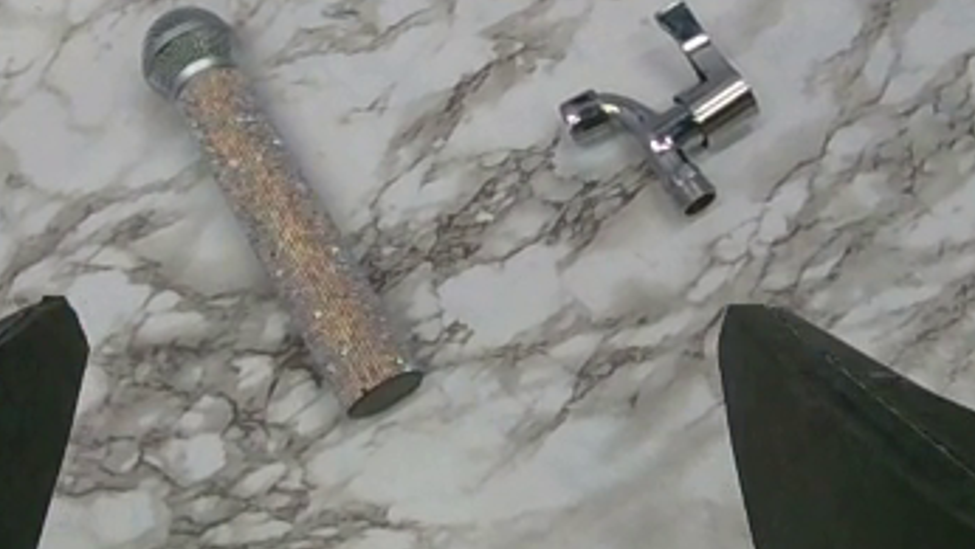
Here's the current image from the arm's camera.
To have a horizontal scan of the image reach the chrome tap fitting before the glittery silver microphone, should it begin at the left or right edge? right
Would shifting the gripper slightly rightward, as seen by the camera, bring it nearer to the chrome tap fitting? yes
To measure how far the glittery silver microphone is from the gripper, holding the tape's zero end at the gripper, which way would the tape run as seen from the camera, right or left? left
